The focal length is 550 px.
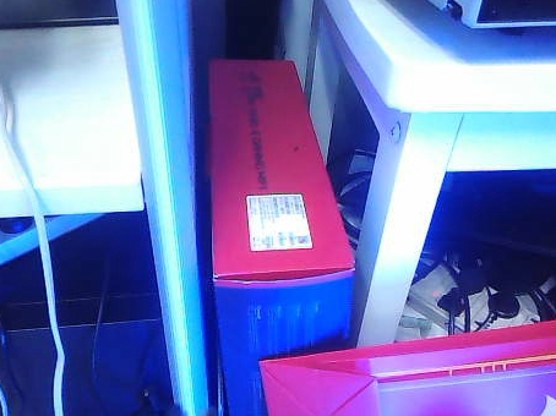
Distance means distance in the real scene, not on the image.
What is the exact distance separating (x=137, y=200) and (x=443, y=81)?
0.627ft

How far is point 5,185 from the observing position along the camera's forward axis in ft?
1.072

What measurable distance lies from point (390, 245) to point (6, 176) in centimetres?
25.3

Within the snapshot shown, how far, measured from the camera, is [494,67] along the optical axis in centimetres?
29.9

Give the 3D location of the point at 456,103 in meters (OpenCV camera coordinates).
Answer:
(0.097, -0.057, 0.307)

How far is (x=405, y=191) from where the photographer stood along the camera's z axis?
1.181 feet

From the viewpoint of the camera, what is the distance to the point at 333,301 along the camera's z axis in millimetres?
416

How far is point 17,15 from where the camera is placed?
0.519 meters

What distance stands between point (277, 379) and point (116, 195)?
20.9 centimetres

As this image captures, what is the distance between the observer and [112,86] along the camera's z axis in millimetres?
425

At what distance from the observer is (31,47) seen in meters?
0.474

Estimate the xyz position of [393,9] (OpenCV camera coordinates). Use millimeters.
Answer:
(75, -129, 361)

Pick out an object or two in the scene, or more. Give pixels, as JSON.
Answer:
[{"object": "red box", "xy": [270, 175]}, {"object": "blue-lit partition post", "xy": [151, 143]}]

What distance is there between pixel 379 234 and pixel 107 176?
0.186 metres

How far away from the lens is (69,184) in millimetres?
329
